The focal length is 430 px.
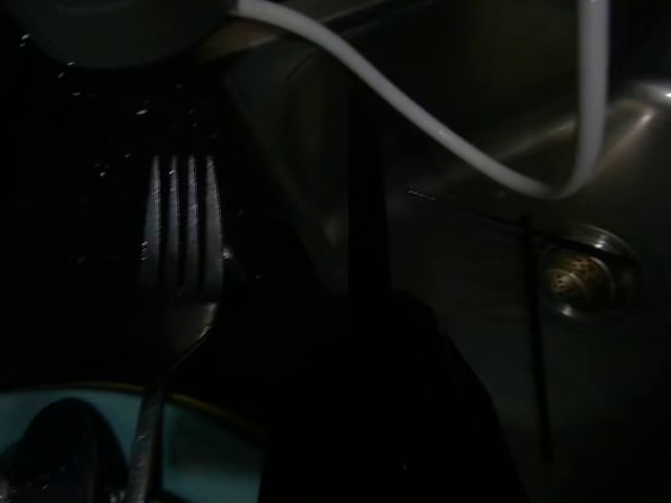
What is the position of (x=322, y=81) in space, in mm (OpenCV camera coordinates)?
(-10, -106, 270)

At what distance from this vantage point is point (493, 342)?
386 mm

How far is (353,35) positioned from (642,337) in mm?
361

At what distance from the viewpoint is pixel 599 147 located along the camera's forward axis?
0.680 ft

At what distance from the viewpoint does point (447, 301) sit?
0.40m

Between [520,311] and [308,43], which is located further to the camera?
[520,311]

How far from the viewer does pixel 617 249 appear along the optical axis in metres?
0.42

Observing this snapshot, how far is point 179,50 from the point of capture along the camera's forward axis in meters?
0.20

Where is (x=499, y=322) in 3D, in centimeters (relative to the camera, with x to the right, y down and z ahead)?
(14.7, 6.6, 39.3)

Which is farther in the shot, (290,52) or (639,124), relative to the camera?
(639,124)

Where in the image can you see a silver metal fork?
[179, 252]

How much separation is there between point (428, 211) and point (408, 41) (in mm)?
175

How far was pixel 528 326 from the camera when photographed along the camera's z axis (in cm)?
39.3

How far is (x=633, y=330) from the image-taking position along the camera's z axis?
1.286 ft

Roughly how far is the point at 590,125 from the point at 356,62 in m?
0.13

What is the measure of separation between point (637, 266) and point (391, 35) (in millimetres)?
326

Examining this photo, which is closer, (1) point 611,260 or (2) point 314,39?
(2) point 314,39

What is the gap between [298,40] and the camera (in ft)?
0.80
